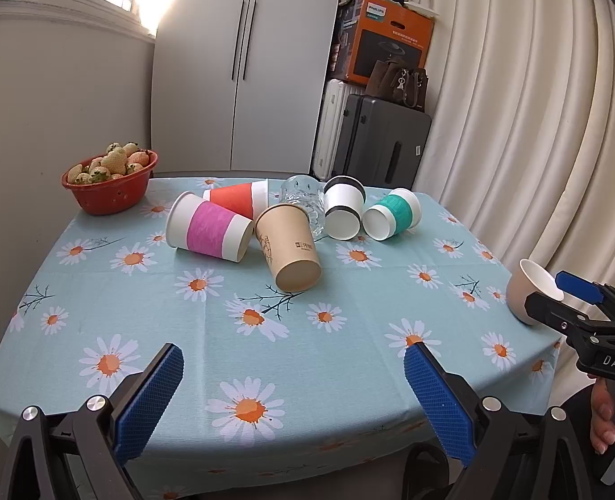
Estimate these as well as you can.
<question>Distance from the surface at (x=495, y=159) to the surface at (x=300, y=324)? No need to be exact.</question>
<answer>Looks like 1.10 metres.</answer>
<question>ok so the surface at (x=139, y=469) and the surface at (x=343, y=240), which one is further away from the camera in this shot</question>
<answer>My answer is the surface at (x=343, y=240).</answer>
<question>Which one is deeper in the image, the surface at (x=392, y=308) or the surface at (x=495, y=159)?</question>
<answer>The surface at (x=495, y=159) is farther.</answer>
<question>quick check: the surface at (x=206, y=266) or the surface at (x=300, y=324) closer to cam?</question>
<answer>Pretty sure it's the surface at (x=300, y=324).</answer>
